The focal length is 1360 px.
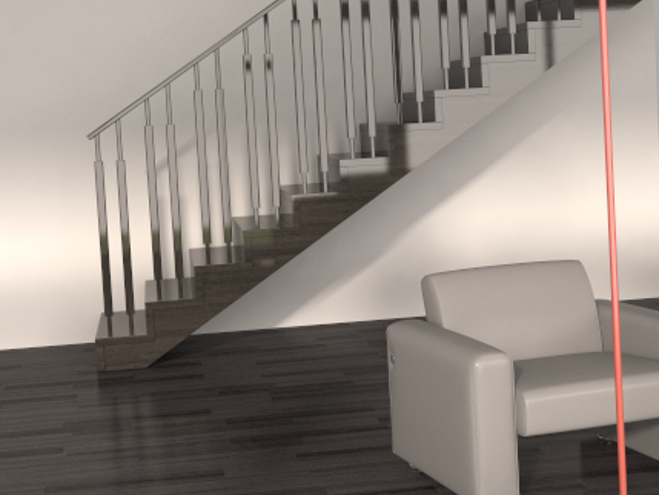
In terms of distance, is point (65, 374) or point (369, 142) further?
point (369, 142)

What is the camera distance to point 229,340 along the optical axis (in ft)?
26.8

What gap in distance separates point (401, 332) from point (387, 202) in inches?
142

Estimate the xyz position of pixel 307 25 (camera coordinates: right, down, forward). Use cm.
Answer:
(-13, -137, 836)

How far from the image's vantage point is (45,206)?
826 centimetres

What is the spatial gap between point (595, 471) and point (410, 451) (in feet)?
2.18

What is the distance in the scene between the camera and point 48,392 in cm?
692

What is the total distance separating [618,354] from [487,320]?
203 centimetres

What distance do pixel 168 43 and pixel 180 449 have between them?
11.1ft

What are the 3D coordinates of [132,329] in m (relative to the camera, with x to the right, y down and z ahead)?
(-1.06, 0.44, 7.42)

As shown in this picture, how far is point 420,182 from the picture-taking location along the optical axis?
8549mm

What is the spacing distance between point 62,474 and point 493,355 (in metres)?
1.89

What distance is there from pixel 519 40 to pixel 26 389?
3311 mm

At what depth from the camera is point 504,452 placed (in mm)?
4411

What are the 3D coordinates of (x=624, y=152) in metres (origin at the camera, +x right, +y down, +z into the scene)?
(1.90, -0.61, 8.70)

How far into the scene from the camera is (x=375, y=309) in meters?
8.59

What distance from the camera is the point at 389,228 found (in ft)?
28.1

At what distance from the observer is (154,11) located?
8.23 m

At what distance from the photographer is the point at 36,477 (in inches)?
209
